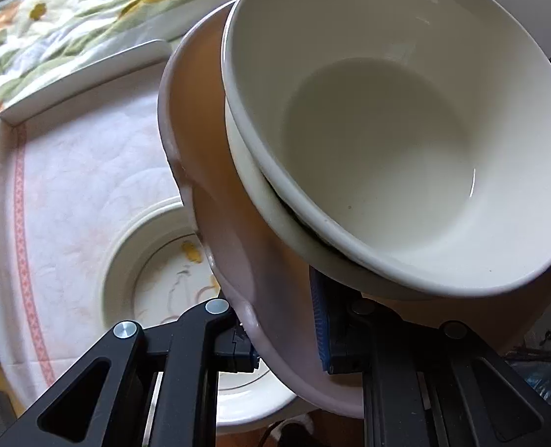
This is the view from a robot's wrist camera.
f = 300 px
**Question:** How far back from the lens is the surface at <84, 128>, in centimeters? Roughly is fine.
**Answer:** 29 centimeters

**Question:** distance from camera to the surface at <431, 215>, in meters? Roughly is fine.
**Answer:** 0.11 meters

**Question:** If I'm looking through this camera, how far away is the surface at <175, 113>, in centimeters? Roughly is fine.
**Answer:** 8 centimeters

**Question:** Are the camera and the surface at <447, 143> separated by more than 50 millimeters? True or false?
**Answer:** true

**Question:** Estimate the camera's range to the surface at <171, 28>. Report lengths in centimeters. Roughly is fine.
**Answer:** 51 centimeters

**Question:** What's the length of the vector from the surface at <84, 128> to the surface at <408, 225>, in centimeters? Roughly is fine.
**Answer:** 35 centimeters

